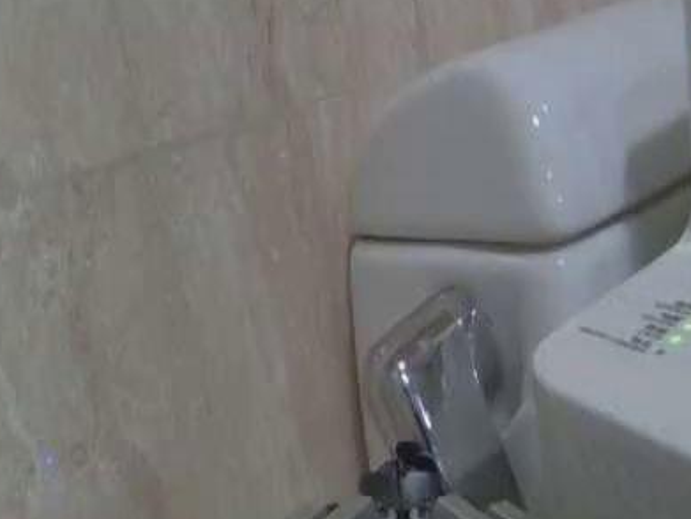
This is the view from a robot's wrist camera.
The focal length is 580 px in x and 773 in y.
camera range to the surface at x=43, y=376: 10in
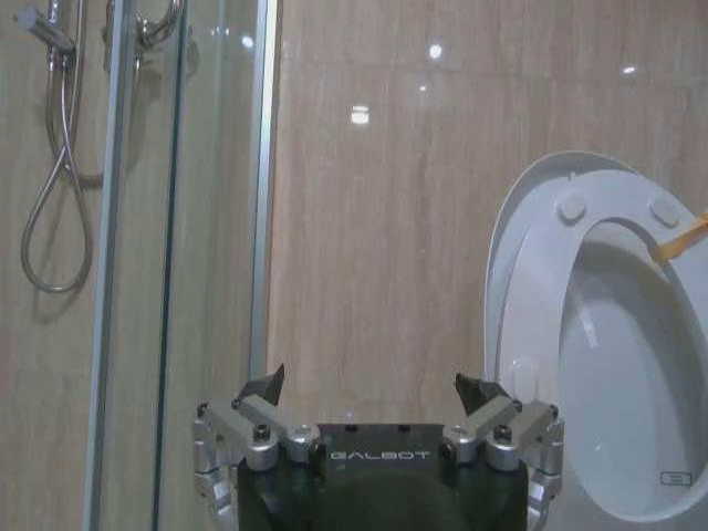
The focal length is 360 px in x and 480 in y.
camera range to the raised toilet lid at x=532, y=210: 22in
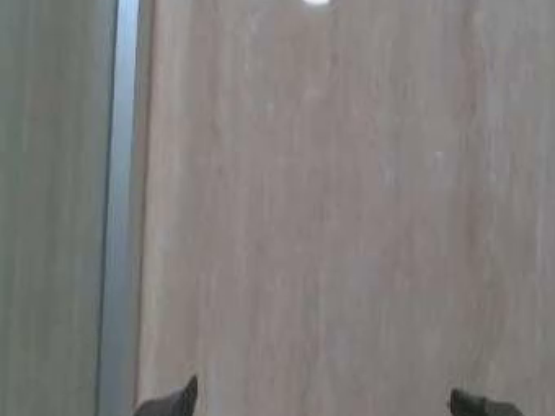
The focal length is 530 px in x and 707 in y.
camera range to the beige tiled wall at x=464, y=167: 22in
